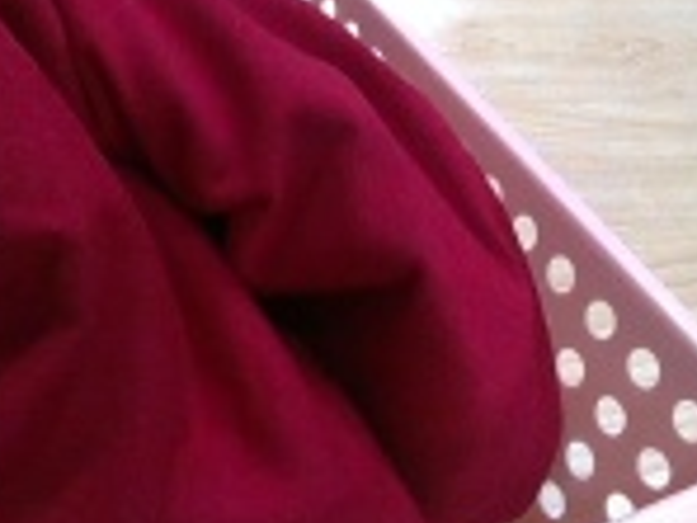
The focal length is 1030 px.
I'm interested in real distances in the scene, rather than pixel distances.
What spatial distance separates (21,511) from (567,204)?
0.468 ft

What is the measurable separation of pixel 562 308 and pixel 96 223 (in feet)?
0.426

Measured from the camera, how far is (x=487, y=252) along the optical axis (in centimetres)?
23.7

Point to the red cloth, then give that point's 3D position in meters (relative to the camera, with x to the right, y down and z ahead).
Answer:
(129, 256), at (-0.032, -0.001, 0.150)

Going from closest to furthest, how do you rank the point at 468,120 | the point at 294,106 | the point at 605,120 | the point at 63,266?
the point at 63,266, the point at 294,106, the point at 468,120, the point at 605,120

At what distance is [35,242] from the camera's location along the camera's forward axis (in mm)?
140

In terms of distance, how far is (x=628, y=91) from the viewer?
19.30 inches

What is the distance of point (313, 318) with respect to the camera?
207 mm

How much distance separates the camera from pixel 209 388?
0.184 metres

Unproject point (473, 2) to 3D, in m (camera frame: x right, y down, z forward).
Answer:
(0.064, -0.133, 0.523)

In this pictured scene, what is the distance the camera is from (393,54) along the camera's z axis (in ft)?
0.960

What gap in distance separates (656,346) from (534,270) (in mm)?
38

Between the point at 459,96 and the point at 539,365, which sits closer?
the point at 539,365

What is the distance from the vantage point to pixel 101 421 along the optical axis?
0.151m

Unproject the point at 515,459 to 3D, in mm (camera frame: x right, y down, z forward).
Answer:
(37, 43, 228)

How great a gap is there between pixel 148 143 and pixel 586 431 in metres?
0.123

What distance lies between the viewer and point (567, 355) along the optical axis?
0.795ft

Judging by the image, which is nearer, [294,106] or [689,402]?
[294,106]

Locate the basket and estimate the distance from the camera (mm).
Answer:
(689, 454), 214 mm
